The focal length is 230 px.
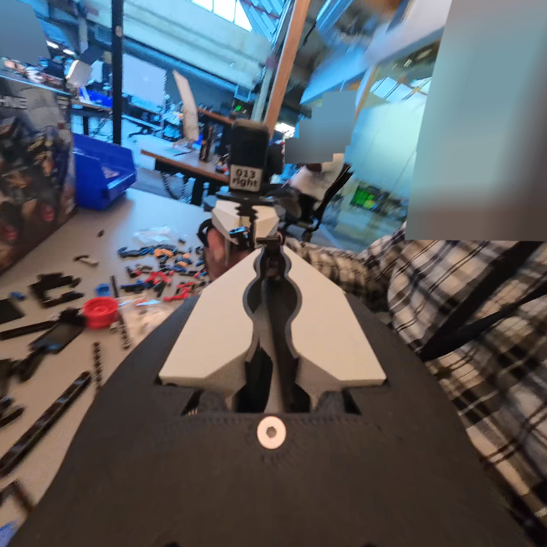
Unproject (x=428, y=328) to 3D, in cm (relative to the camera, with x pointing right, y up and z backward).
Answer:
(19.1, -6.8, -28.3)

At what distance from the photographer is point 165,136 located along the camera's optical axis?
4.484 m

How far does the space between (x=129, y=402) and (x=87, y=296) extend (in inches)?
11.34

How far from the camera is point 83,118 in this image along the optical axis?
292.7cm

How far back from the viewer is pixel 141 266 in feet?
1.139

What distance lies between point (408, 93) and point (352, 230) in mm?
2127

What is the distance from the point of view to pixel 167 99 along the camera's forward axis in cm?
449.4

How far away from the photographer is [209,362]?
68 millimetres

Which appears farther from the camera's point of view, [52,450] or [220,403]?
[52,450]

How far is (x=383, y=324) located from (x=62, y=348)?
10.82 inches

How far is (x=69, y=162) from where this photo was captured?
37.8cm

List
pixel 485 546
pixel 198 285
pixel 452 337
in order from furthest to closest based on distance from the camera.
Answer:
pixel 198 285 > pixel 452 337 > pixel 485 546

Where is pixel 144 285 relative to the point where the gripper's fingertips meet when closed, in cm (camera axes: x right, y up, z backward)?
(-17.9, -3.2, -16.6)

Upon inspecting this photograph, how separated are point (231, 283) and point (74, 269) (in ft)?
1.063

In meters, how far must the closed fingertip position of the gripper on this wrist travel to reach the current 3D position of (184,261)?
0.298

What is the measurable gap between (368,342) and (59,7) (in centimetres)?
784.0

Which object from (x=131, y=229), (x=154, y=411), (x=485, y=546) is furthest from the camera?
(x=131, y=229)

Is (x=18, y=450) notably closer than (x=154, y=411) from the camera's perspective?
No

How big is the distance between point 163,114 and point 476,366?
221.08 inches

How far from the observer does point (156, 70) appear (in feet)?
12.318

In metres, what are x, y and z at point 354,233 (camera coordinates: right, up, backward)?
(1.574, 0.769, -4.441)

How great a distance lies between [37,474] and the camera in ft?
0.476

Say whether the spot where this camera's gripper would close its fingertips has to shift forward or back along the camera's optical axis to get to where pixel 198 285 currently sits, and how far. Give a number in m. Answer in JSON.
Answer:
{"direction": "forward", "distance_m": 0.207}

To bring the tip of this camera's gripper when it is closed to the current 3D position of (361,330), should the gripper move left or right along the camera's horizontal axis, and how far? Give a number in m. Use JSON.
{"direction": "right", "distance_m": 0.030}

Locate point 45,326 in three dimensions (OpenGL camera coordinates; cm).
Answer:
(-22.3, -5.2, -22.5)

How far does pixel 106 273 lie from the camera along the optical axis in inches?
12.67
